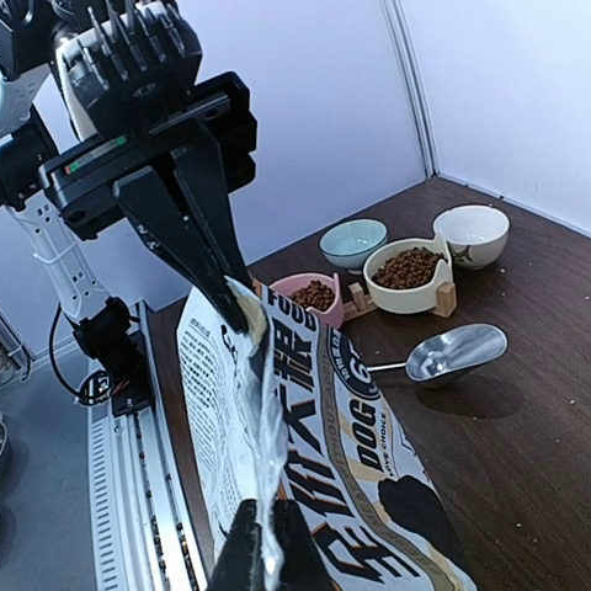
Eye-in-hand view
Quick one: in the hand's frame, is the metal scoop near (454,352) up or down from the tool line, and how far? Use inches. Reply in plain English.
Go 5.4 in down.
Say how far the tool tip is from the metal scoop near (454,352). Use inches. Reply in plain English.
Approximately 15.1 in.
